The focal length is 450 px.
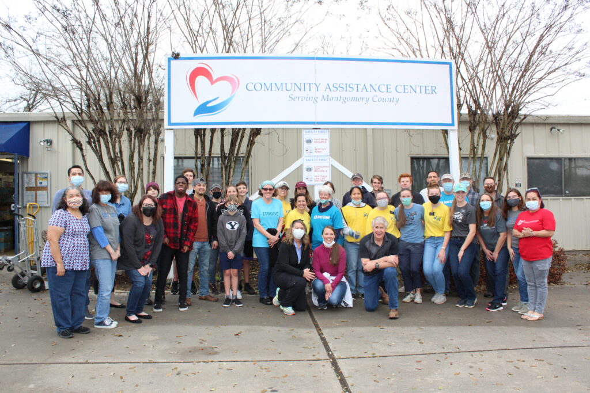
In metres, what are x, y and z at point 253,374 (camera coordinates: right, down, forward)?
(-0.37, 1.56, 3.97)

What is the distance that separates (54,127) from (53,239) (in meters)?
6.58

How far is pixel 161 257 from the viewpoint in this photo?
6.08 metres

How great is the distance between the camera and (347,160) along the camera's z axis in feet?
34.7

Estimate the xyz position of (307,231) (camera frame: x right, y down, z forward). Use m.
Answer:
(0.18, 0.50, 6.49)

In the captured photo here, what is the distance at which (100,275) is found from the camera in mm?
5215

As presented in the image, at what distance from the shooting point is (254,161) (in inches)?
410

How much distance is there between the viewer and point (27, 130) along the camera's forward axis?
33.4 feet

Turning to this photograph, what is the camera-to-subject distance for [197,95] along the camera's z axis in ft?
25.2

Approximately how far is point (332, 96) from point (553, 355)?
5.18 metres

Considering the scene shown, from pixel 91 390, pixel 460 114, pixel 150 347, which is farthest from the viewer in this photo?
pixel 460 114

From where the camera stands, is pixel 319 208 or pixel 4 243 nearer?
pixel 319 208

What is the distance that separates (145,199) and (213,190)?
167 centimetres

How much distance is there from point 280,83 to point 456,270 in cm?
418

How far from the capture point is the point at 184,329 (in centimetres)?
527

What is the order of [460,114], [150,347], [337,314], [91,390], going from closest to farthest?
[91,390], [150,347], [337,314], [460,114]

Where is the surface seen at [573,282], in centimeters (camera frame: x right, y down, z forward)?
(490, 151, 796)

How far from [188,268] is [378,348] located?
117 inches

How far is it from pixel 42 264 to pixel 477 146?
8.06 metres

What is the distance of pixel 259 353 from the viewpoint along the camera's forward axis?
4492mm

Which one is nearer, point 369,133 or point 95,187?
point 95,187

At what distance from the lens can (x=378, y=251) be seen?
6047mm

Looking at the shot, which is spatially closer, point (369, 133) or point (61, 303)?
point (61, 303)
